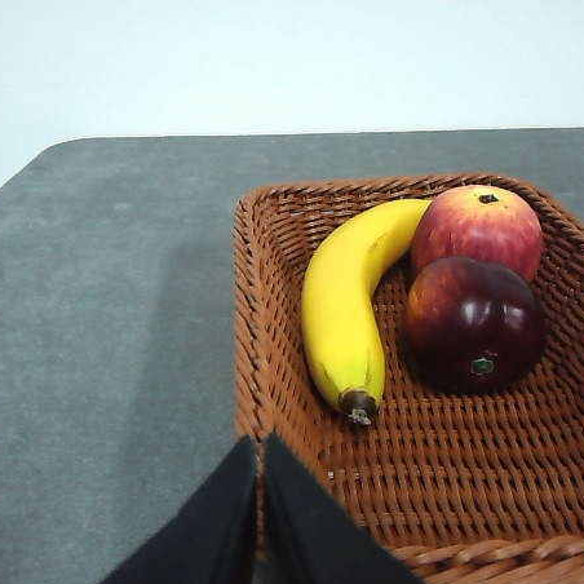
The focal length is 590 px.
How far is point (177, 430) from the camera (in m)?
0.291
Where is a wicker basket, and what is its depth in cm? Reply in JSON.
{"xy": [522, 491], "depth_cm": 24.6}
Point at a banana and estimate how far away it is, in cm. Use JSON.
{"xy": [346, 268], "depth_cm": 31.8}
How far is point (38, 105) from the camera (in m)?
0.680
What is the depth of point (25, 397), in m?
0.315
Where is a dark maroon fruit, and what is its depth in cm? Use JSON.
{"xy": [476, 326], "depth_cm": 26.9}
